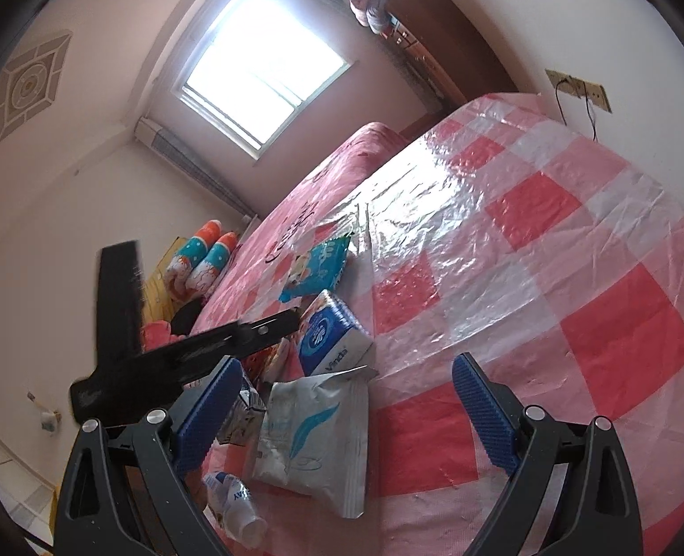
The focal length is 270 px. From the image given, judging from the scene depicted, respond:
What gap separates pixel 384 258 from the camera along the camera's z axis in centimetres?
25.5

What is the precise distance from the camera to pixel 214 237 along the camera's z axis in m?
2.175

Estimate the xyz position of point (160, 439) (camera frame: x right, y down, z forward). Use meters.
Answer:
(-0.052, 0.045, 0.055)

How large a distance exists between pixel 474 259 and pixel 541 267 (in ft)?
0.165

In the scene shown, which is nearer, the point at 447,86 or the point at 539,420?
the point at 539,420

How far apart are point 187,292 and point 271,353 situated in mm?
2126

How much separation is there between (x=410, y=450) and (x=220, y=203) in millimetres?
3349

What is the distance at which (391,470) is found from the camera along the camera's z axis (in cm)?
12.2

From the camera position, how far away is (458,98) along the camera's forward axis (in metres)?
1.267

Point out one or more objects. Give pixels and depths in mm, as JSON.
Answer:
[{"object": "small carton", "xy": [242, 410], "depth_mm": 202}, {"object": "tissue pack", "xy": [329, 339], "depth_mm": 197}, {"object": "crushed plastic bottle", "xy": [234, 504], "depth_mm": 153}, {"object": "silver packet", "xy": [310, 438], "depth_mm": 148}]

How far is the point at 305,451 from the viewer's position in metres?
0.144

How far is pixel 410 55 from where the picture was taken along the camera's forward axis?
59.42 inches

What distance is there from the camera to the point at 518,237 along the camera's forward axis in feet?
0.482

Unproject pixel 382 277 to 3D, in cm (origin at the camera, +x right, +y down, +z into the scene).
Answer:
(3.6, -0.1, 23.9)

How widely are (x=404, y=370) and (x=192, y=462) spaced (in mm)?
132

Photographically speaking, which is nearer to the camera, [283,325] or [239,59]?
[283,325]

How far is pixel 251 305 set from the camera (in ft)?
1.662
